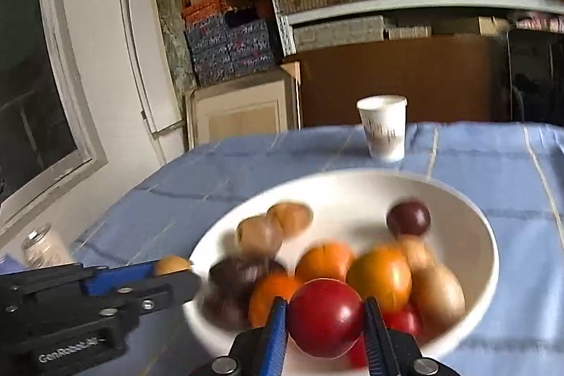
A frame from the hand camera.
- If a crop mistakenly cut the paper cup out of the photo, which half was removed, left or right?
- Right.
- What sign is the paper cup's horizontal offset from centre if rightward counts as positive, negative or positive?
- Positive.
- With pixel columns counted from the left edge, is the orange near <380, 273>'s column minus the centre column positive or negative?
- Positive.
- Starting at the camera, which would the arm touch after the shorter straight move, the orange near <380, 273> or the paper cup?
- The orange.
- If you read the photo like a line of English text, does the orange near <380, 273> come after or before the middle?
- After.
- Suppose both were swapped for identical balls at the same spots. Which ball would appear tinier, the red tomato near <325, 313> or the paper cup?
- The paper cup.
